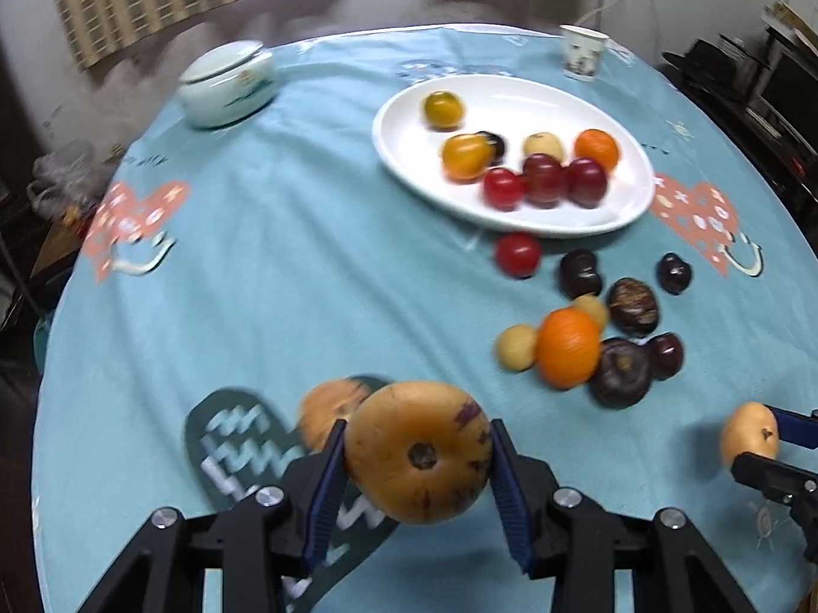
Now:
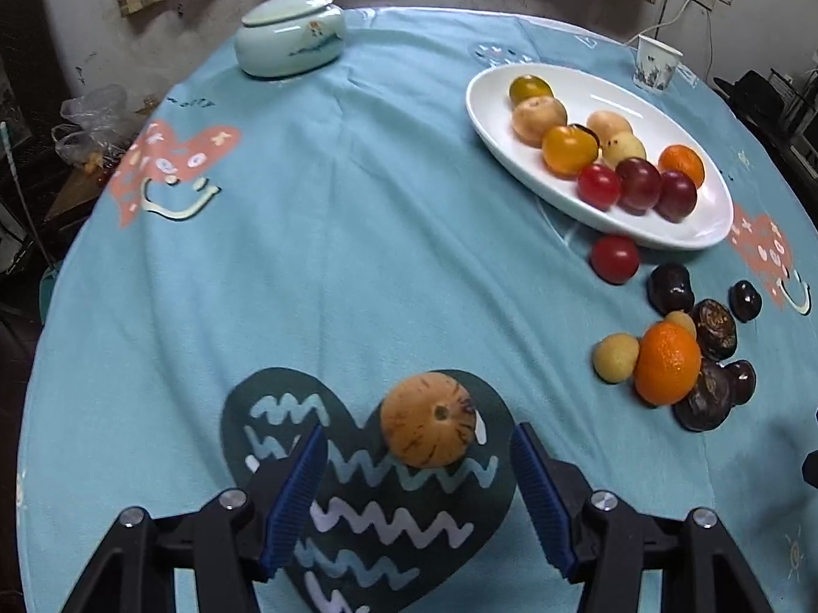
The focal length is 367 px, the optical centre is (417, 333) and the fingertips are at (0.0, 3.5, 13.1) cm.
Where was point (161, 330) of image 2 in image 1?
[136, 368]
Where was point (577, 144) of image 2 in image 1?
[474, 153]
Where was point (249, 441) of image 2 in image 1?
[205, 449]
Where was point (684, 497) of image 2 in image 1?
[607, 474]
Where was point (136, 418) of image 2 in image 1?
[123, 442]
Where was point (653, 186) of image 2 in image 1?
[556, 178]
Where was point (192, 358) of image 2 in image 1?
[159, 388]
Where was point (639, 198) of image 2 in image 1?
[543, 193]
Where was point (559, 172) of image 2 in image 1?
[462, 182]
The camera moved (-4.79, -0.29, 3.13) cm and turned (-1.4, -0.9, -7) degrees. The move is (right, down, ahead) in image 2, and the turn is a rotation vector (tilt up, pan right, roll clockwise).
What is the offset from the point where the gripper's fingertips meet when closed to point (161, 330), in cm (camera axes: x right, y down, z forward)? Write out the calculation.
In image 1: (136, 368)
Lens distortion: too large to triangulate
Estimated depth ≈ 17.4 cm
Right of the camera ≈ -14.7 cm
Down from the camera ≈ -0.2 cm
From the fingertips = (right, down, depth) − fingertips = (-14.7, -0.2, 17.4) − (0.0, 3.5, 13.1) = (-14.7, -3.7, 4.3) cm
Would the fingertips close on that exact spot? no
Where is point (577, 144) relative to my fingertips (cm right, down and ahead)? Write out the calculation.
In image 1: (474, 153)
Lens distortion: too large to triangulate
Estimated depth ≈ 21.8 cm
Right of the camera ≈ 11.4 cm
Down from the camera ≈ -13.5 cm
From the fingertips = (right, down, depth) − fingertips = (11.4, -13.5, 21.8) − (0.0, 3.5, 13.1) = (11.4, -17.0, 8.7) cm
Would the fingertips close on that exact spot? no
